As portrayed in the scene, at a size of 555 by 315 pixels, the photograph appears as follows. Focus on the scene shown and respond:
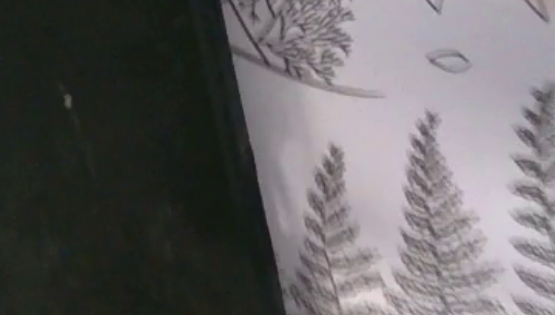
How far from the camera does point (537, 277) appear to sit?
120mm

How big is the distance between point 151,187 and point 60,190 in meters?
0.020

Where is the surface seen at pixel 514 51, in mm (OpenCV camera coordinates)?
(40, -18, 116)

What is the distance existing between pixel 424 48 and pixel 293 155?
0.098ft

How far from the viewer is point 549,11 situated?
0.373 ft

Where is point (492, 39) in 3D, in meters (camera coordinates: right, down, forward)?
(0.036, -0.020, 0.116)

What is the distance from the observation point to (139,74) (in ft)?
0.411

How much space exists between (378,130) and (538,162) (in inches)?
1.10

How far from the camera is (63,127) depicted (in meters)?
0.130

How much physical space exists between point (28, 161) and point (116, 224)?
22mm

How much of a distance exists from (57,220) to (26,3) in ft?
0.141

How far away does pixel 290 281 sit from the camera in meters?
0.129

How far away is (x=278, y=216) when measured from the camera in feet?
0.418

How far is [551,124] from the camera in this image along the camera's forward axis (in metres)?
0.116

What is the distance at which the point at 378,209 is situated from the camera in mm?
124

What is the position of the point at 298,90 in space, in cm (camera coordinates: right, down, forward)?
(0.4, -1.2, 12.3)

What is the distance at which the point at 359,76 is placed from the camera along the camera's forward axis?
121 mm

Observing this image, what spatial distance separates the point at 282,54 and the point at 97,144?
1.58 inches
